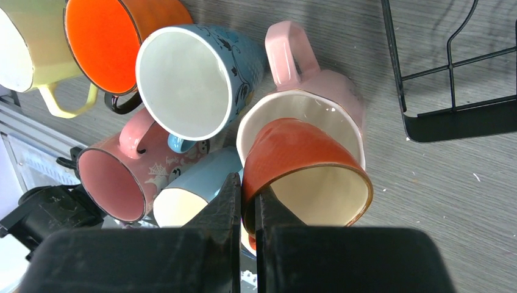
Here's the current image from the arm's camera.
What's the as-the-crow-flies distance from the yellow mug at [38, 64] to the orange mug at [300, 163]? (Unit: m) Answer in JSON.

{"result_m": 0.255}

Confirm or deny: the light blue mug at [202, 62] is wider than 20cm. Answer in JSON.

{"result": false}

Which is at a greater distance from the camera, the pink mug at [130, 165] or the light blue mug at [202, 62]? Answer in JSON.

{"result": "pink mug"}

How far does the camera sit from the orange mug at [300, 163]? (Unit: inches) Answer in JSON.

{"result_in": 4.3}

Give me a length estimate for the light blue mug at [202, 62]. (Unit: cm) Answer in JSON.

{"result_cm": 10.0}

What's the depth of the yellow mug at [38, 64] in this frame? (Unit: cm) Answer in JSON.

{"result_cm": 23.0}

